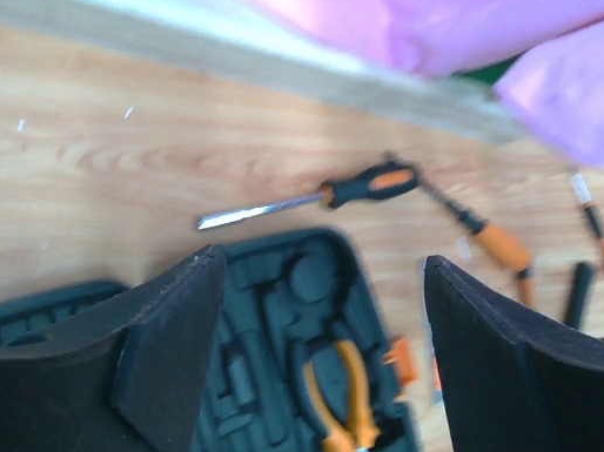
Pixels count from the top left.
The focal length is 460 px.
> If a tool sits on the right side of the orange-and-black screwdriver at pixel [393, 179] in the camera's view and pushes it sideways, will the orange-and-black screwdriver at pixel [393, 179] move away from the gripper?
no
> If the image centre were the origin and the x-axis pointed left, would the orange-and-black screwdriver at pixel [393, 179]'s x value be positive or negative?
negative
